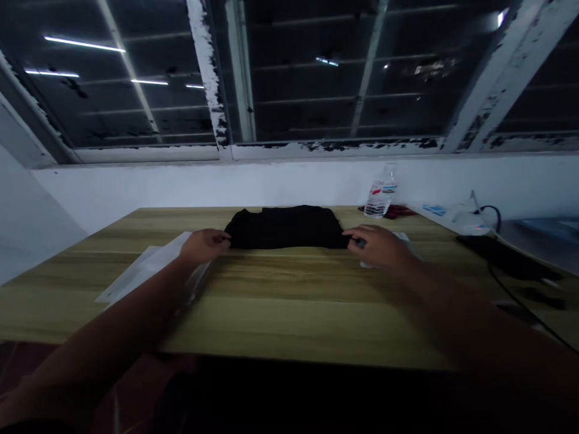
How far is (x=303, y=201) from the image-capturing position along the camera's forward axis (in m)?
0.773

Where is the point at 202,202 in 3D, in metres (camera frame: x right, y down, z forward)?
(-0.355, -0.077, 0.749)

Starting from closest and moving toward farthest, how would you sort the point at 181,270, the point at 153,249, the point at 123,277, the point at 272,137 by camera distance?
the point at 181,270, the point at 123,277, the point at 153,249, the point at 272,137

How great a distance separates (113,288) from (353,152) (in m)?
0.873

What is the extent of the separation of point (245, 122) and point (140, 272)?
700mm

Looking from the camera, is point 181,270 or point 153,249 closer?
point 181,270

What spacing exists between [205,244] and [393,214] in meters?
0.643

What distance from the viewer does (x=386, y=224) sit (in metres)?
0.667

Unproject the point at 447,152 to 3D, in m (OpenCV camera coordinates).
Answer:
(0.561, -0.307, 0.778)

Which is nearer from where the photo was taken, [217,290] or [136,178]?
[217,290]

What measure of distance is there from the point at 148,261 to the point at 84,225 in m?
0.739

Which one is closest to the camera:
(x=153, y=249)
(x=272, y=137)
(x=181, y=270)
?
(x=181, y=270)

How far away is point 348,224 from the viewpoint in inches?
25.83

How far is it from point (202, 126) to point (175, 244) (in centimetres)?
58.3

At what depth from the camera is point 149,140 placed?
0.750 metres

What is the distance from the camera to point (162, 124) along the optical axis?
0.708 m

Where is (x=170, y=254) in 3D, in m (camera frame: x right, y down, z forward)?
(-0.306, 0.127, 0.463)

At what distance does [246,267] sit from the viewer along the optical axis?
0.443 meters

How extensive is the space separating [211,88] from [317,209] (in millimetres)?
604

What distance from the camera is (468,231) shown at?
0.628 metres

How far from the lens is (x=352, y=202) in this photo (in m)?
0.829

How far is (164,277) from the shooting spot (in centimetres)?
33.9
